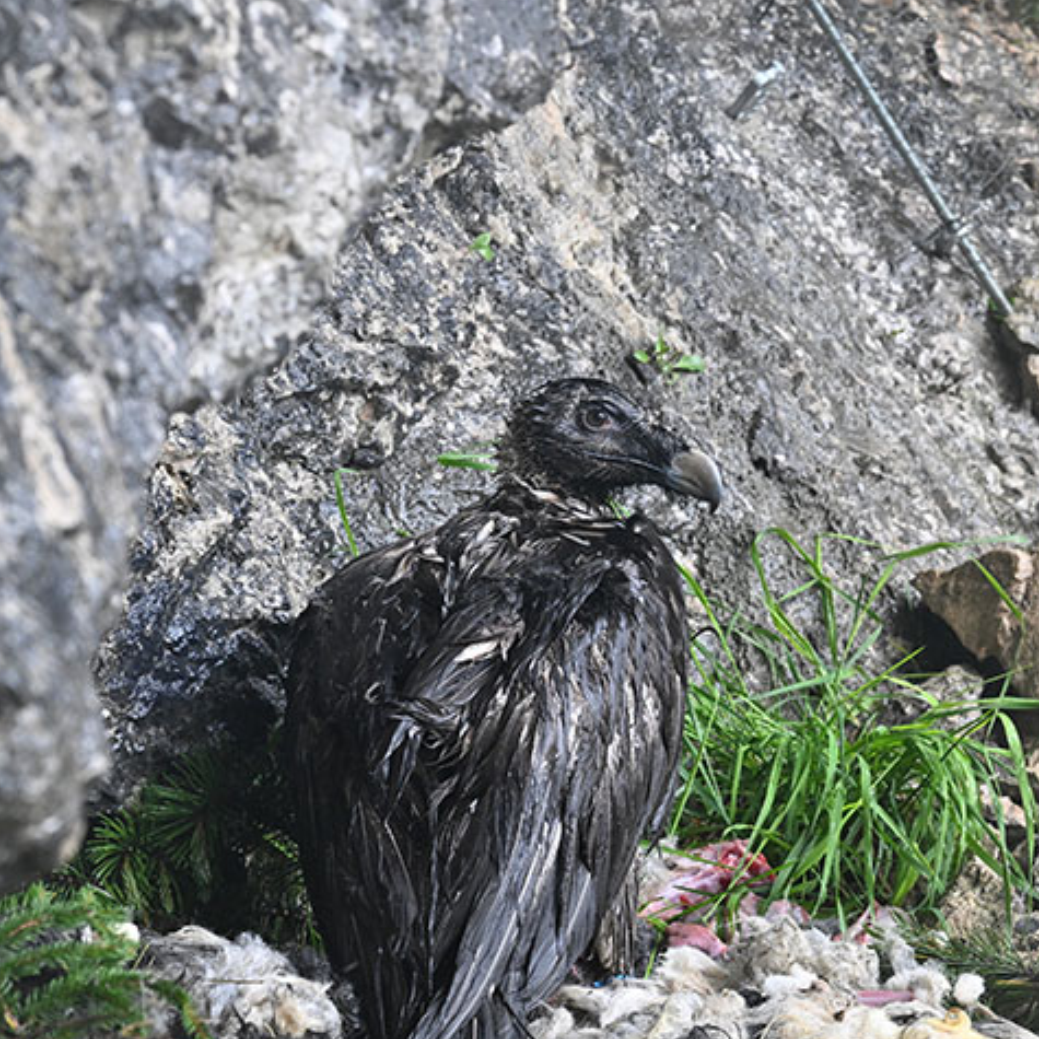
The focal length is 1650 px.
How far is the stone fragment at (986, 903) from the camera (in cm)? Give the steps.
Edges: (999, 872), (953, 938)
Real size ≈ 15.8 cm
Apparent size = √((999 − 953)² + (938 − 872)²) = 80 px
Depth = focal length × real size ÷ apparent size = 1650 × 15.8 ÷ 80 = 325.9 cm
